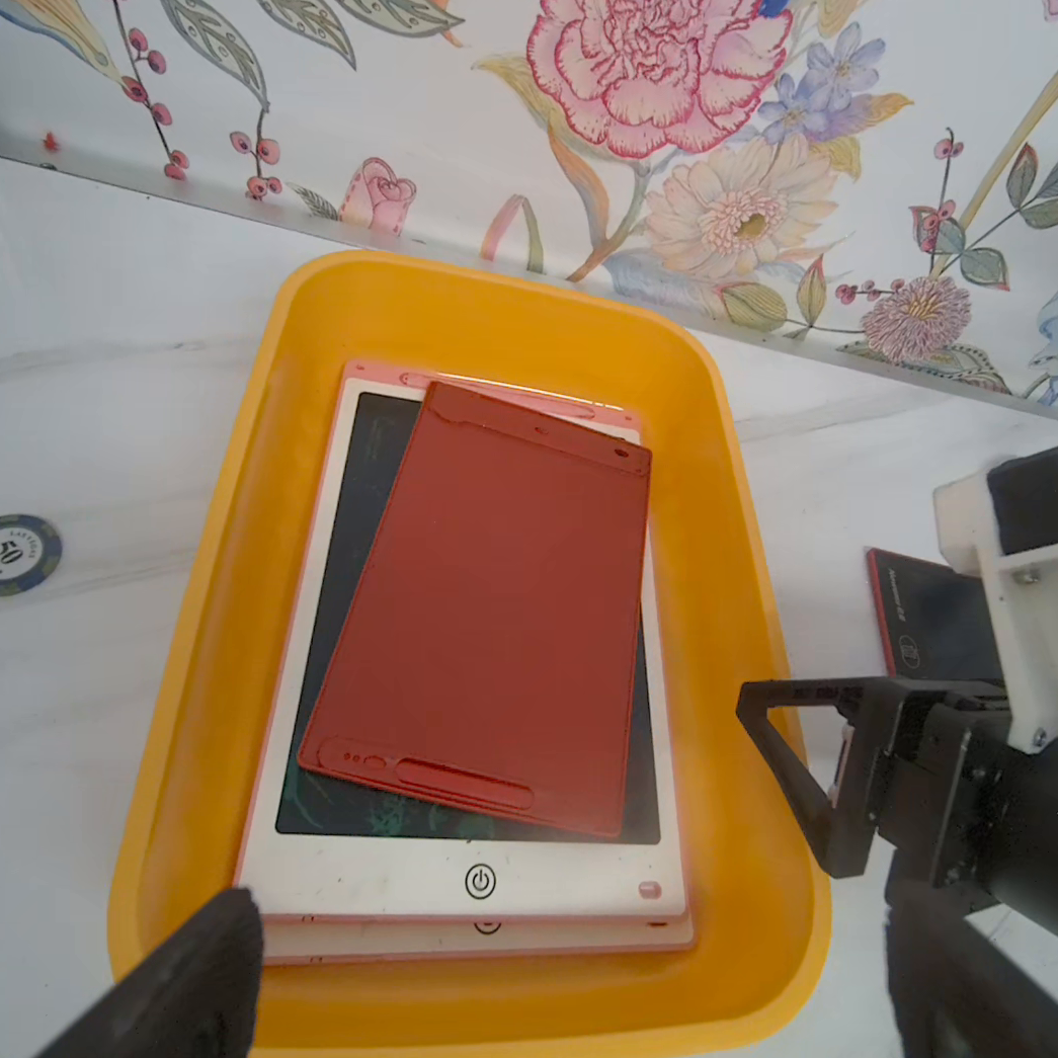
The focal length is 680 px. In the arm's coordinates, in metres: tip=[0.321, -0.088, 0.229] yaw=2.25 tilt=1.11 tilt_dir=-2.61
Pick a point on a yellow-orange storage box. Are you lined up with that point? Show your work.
Yellow-orange storage box: pixel (206, 685)
Where the gripper would land, going straight down: (439, 1004)
Offset right in the picture: about -0.095 m
Offset up in the picture: about 0.089 m
Picture right, in the arm's axes = (cos(yaw), sin(yaw)) = (cos(2.25), sin(2.25)) = (-0.628, 0.778)
Picture up, in the arm's axes = (-sin(yaw), cos(yaw)) = (-0.778, -0.628)
Move = offset right * picture right + offset up * picture up = -0.095 * (-0.628, 0.778) + 0.089 * (-0.778, -0.628) = (-0.010, -0.130) m
Target = tip + move = (0.321, -0.088) + (-0.010, -0.130) = (0.311, -0.218) m
Length of the move = sqrt((-0.010)^2 + (-0.130)^2) = 0.130 m
Lined up (within 0.02 m)? 0.130 >= 0.02, so no
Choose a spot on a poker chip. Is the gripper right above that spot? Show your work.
Poker chip: pixel (8, 554)
Where the gripper would land, going straight down: (439, 1004)
Offset right in the picture: about -0.209 m
Offset up in the picture: about 0.162 m
Picture right, in the arm's axes = (cos(yaw), sin(yaw)) = (cos(2.25), sin(2.25)) = (-0.628, 0.778)
Picture up, in the arm's axes = (-sin(yaw), cos(yaw)) = (-0.778, -0.628)
Move = offset right * picture right + offset up * picture up = -0.209 * (-0.628, 0.778) + 0.162 * (-0.778, -0.628) = (0.005, -0.264) m
Target = tip + move = (0.321, -0.088) + (0.005, -0.264) = (0.326, -0.352) m
Length of the move = sqrt(0.005^2 + (-0.264)^2) = 0.264 m
Lined up (within 0.02 m)? 0.264 >= 0.02, so no
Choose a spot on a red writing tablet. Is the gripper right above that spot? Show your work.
Red writing tablet: pixel (489, 615)
Where the gripper would land, going straight down: (439, 1004)
Offset right in the picture: about 0.009 m
Offset up in the picture: about 0.152 m
Picture right, in the arm's axes = (cos(yaw), sin(yaw)) = (cos(2.25), sin(2.25)) = (-0.628, 0.778)
Picture up, in the arm's axes = (-sin(yaw), cos(yaw)) = (-0.778, -0.628)
Move = offset right * picture right + offset up * picture up = 0.009 * (-0.628, 0.778) + 0.152 * (-0.778, -0.628) = (-0.124, -0.088) m
Target = tip + move = (0.321, -0.088) + (-0.124, -0.088) = (0.197, -0.176) m
Length of the move = sqrt((-0.124)^2 + (-0.088)^2) = 0.152 m
Lined up (within 0.02 m)? 0.152 >= 0.02, so no
